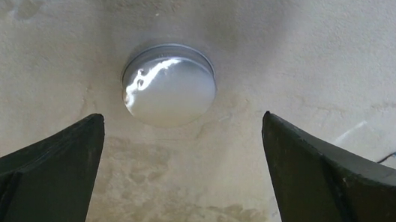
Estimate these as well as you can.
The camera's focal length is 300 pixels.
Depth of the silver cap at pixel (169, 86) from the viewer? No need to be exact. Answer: 17 centimeters
